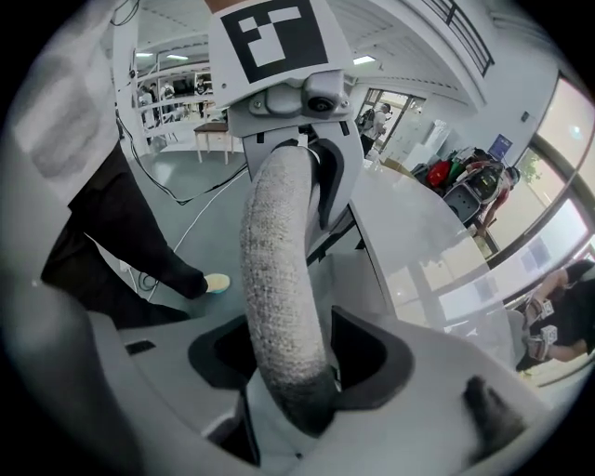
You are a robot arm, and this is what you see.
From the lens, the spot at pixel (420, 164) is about 82.6 inches away.
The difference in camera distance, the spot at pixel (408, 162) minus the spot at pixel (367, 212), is 85.0 inches.
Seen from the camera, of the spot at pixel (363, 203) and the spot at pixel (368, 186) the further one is the spot at pixel (368, 186).
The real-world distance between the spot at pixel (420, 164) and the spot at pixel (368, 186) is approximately 126.0 inches.
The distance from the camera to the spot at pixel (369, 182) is 11.4 inches.
